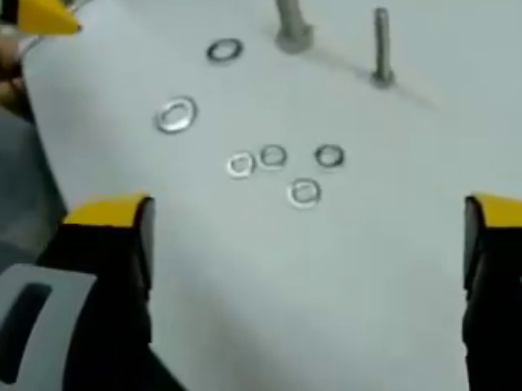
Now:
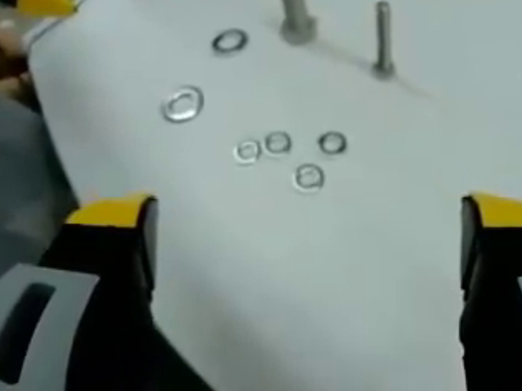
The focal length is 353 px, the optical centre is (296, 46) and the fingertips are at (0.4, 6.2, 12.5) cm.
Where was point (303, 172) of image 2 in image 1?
[299, 187]
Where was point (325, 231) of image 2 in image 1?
[321, 245]
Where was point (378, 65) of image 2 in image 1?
[377, 74]
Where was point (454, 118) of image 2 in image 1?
[453, 127]
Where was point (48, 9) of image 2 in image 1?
[50, 27]
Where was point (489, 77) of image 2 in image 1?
[489, 84]
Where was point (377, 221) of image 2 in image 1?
[373, 234]
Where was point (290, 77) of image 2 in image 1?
[286, 86]
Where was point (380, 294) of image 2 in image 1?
[376, 306]
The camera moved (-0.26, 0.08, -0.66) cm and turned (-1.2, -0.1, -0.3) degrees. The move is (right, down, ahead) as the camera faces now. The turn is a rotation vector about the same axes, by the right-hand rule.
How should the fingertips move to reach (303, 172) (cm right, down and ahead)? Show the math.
Match in image 1: (299, 187)
Lens distortion: small
Without the rotation = (299, 187) rotated by (1.2, 0.1, 0.3) degrees = (299, 179)
Shift in y = 179 - 172 = 7 px, too small to triangulate
Depth by eye: about 20.8 cm
Right of the camera: about 0.5 cm
Down from the camera: about 7.8 cm
From the fingertips = (right, down, depth) - fingertips = (0.5, 7.8, 20.8) - (0.4, 6.2, 12.5) = (0.1, 1.6, 8.3) cm
Between the fingers? no
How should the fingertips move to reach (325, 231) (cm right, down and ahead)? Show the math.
Match in image 1: (321, 245)
Lens distortion: too large to triangulate
Depth by eye: about 17.6 cm
Right of the camera: about 1.6 cm
Down from the camera: about 10.3 cm
From the fingertips = (right, down, depth) - fingertips = (1.6, 10.3, 17.6) - (0.4, 6.2, 12.5) = (1.2, 4.1, 5.1) cm
Between the fingers? no
